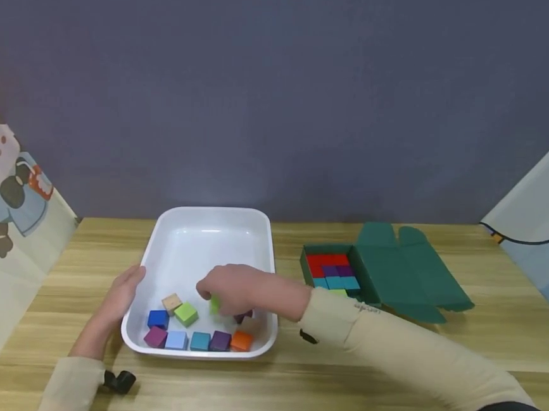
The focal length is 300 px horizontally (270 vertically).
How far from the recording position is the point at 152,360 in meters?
0.46

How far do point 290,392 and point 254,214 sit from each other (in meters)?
0.36

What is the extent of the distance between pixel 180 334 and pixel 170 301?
0.07 meters

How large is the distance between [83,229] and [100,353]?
0.38m

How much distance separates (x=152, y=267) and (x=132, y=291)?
8.7 cm

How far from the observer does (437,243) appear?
767 mm

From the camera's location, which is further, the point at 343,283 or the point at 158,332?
the point at 343,283

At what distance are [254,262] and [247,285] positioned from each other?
16.5cm

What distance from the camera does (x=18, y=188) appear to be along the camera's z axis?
48.7 centimetres

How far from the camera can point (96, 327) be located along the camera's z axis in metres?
0.41

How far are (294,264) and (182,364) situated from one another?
31.0cm

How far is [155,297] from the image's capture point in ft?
1.75

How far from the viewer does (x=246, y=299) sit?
1.294 ft

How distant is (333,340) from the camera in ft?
1.14

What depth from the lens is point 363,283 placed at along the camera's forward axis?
1.907 feet

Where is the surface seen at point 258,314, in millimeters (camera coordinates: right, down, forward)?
(-29, 225, 540)

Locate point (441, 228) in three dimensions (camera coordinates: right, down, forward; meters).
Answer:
(0.403, 0.064, 0.796)

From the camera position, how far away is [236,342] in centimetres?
48.2

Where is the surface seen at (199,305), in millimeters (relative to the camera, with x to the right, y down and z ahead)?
(-141, 212, 540)
